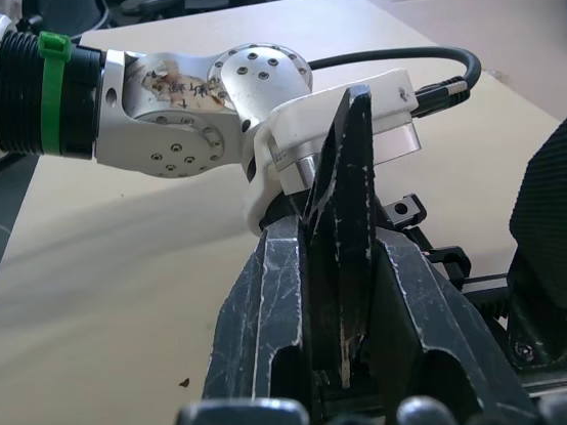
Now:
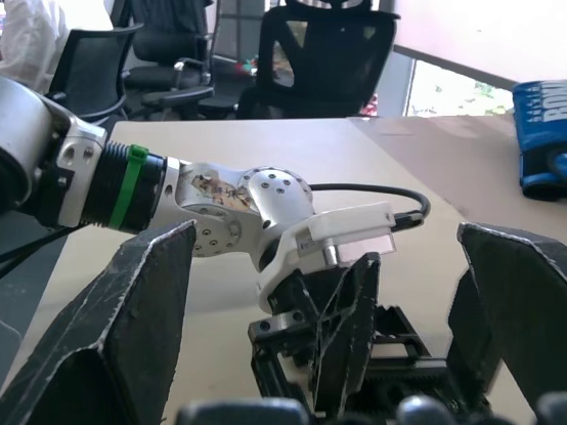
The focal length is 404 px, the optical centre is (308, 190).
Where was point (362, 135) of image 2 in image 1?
[371, 5]
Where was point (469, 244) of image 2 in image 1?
on the gripper
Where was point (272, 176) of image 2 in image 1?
[253, 56]
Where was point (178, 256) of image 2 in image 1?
on the gripper
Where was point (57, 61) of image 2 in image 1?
out of view
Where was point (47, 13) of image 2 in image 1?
out of view
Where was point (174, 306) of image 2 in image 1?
on the gripper
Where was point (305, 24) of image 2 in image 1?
out of view
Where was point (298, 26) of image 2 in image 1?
out of view
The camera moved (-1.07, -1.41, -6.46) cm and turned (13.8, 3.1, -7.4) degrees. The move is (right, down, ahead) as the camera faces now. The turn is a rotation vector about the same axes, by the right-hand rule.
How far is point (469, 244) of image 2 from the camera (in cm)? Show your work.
Same point in image 1: it moves with the camera, so can't triangulate
Estimated depth ≈ 9.9 cm
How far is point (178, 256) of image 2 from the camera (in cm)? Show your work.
Same point in image 1: it moves with the camera, so can't triangulate
Estimated depth ≈ 8.9 cm
